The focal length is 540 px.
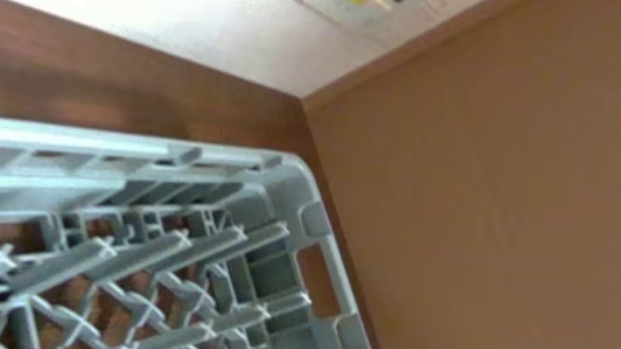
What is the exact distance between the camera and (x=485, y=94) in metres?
0.61

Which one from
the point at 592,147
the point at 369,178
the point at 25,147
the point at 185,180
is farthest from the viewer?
the point at 369,178

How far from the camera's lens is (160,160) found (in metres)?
0.33

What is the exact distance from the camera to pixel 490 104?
1.992 feet

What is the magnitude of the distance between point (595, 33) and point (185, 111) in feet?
1.41

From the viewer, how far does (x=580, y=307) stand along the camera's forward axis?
21.88 inches

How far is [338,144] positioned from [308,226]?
251 millimetres

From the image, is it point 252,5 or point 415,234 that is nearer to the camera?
point 252,5

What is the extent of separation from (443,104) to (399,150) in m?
0.07

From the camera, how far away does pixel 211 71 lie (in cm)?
54.7

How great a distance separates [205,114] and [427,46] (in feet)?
0.95

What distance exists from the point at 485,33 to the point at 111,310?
493 millimetres

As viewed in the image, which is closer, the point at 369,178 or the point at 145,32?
the point at 145,32

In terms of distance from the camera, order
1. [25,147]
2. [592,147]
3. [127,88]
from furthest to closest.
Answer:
[592,147]
[127,88]
[25,147]

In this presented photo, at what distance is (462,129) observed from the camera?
0.62 metres

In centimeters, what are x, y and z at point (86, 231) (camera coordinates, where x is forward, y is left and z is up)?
(34.2, 14.5, -3.7)

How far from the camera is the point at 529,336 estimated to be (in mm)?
575

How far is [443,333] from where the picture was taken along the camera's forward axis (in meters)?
0.61

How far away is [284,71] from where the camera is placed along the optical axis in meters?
0.62

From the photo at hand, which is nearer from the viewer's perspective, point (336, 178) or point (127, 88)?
point (127, 88)

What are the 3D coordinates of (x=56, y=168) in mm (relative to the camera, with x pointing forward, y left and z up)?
(282, 135, 3)

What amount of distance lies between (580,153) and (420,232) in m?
0.19

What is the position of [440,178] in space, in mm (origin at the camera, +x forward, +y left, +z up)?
(626, -152, -5)
